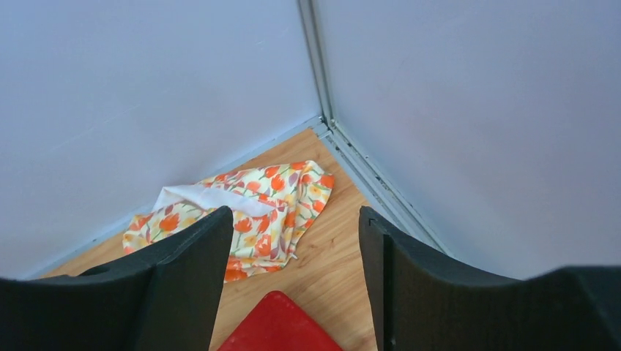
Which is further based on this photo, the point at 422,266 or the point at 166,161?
the point at 166,161

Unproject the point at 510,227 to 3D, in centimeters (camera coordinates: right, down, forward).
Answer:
(25.8, 6.9, 39.9)

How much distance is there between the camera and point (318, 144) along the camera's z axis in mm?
732

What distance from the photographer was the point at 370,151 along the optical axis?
27.22 inches

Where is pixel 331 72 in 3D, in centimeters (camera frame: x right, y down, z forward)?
(4.9, -21.0, 64.7)

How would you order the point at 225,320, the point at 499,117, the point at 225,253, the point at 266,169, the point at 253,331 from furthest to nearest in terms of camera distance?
the point at 266,169
the point at 225,320
the point at 253,331
the point at 499,117
the point at 225,253

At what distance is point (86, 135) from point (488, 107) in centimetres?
61.3

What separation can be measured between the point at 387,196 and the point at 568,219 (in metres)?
0.35

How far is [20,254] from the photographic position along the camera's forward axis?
641mm

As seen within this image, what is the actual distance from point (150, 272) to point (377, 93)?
1.642 ft

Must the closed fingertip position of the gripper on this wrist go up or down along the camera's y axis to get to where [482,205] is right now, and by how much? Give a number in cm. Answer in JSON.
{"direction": "down", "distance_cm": 2.4}

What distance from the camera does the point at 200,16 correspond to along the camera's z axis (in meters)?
0.50

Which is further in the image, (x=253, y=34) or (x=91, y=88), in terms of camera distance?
(x=253, y=34)

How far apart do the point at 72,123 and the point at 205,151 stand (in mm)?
246

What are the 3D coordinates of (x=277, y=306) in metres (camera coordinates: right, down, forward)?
(-0.046, 0.206, 0.488)

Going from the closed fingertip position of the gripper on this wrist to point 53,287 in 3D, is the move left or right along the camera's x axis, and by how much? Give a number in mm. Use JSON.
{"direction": "left", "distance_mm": 30}

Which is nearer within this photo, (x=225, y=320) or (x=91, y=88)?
(x=91, y=88)

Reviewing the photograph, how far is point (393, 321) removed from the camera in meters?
0.09

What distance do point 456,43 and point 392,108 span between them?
190mm

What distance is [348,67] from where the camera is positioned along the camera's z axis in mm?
569

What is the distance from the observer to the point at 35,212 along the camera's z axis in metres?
0.59

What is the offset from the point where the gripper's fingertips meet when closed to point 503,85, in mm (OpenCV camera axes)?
(192, -103, 148)

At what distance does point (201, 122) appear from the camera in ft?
2.10

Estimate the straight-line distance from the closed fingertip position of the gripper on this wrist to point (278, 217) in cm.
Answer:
41.8

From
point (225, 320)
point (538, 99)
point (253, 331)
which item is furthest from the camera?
point (225, 320)

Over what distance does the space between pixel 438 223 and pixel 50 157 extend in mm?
695

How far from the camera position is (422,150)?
0.49 meters
